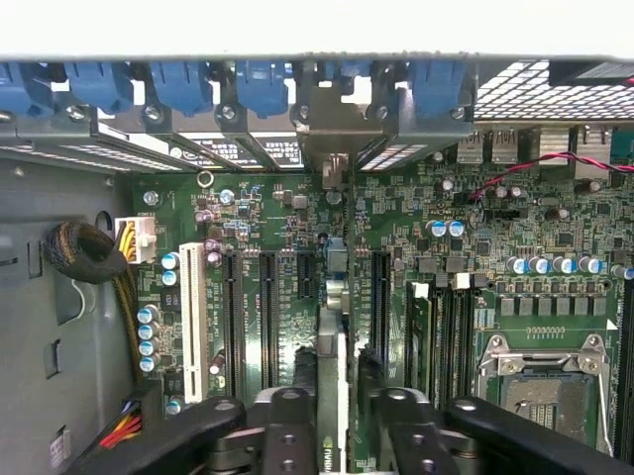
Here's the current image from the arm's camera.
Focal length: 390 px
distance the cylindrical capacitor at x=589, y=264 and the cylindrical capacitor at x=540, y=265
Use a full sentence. The distance from the cylindrical capacitor at x=589, y=264 to the cylindrical capacitor at x=540, y=265 is 2.7 centimeters.
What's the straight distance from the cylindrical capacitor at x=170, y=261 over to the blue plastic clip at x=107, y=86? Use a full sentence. A string stretched from the cylindrical capacitor at x=170, y=261 to the blue plastic clip at x=107, y=86 would measure 13.1 centimeters.
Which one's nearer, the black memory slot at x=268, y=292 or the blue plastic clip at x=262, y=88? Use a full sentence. Of the black memory slot at x=268, y=292 and the blue plastic clip at x=262, y=88, the lower depth value goes to the blue plastic clip.
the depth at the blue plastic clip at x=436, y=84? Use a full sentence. The blue plastic clip at x=436, y=84 appears at a camera distance of 9.0 centimeters.
